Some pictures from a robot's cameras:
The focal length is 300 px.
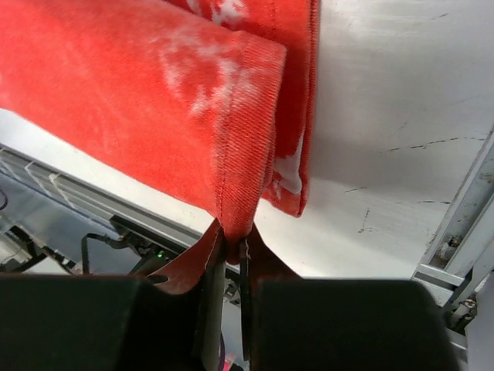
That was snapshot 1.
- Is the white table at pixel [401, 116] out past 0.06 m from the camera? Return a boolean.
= true
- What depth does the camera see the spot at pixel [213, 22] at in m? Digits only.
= 0.123
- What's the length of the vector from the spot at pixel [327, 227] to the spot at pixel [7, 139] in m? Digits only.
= 0.443
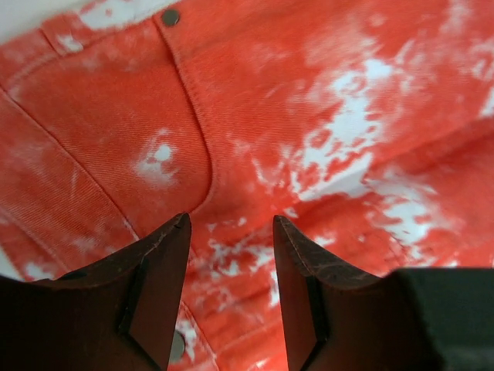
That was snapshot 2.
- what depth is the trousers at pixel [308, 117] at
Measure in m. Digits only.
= 0.166
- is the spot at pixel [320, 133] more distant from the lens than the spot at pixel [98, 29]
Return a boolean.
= true
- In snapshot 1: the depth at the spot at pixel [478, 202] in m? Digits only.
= 0.140
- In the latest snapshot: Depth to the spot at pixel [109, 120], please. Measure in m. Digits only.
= 0.153
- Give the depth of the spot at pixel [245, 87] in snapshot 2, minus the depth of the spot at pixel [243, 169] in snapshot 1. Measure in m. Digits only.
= 0.047
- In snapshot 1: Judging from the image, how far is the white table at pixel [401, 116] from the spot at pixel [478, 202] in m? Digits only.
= 0.068
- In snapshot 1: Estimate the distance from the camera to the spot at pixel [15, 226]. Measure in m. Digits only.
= 1.141
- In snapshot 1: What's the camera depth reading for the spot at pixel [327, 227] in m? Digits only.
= 0.178
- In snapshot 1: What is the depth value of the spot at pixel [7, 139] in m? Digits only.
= 0.404
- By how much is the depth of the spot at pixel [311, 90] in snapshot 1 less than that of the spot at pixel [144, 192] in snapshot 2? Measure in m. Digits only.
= 0.044
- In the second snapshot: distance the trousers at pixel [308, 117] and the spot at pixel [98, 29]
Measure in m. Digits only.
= 0.112
